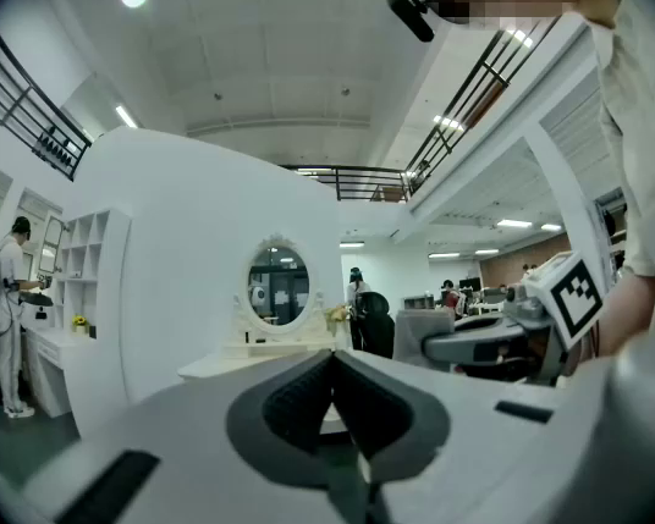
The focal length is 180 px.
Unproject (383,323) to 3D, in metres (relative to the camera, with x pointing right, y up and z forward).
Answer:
(0.329, -0.367, 1.043)

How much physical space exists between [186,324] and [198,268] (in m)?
0.42

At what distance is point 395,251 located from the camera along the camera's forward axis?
4553 mm

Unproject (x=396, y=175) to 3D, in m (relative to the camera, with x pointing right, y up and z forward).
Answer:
(1.558, 1.976, 3.784)

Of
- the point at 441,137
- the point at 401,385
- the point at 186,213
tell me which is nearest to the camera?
the point at 401,385

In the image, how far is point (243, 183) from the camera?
144.5 cm

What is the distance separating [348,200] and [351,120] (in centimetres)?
288.2

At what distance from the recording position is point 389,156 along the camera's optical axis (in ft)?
15.61

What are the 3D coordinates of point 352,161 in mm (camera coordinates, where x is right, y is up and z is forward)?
(803, 3291, 5547)

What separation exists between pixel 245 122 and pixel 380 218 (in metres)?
4.37

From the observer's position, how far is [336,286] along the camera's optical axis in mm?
1316

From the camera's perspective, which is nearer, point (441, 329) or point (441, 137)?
point (441, 329)

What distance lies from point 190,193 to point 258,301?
1143 millimetres

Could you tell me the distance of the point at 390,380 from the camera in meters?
0.07

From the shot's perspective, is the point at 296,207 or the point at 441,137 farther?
the point at 441,137

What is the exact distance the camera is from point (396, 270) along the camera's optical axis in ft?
14.60

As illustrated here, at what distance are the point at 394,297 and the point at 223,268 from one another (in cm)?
393.9

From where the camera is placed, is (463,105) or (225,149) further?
(463,105)

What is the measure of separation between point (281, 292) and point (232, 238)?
1.822ft

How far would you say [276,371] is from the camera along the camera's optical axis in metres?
0.08

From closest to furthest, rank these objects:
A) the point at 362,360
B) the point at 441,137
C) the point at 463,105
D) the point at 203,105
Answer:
1. the point at 362,360
2. the point at 463,105
3. the point at 441,137
4. the point at 203,105

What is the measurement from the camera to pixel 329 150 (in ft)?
17.37

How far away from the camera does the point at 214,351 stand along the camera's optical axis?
111.3cm
